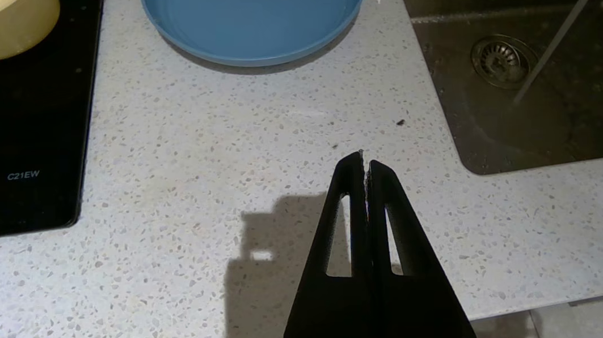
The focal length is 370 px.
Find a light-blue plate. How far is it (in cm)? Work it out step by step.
Pixel: (251, 13)
Edge pixels: (150, 20), (353, 20)
Apparent size = 353 - 150 = 203 px
Real size: about 16.6 cm
Distance = focal length * real size / apparent size = 370 * 16.6 / 203 = 30.3 cm
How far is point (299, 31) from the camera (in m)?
0.322
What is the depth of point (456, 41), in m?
0.633
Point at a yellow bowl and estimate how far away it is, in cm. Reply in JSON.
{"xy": [4, 16], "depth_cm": 28.0}
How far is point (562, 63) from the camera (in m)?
0.618
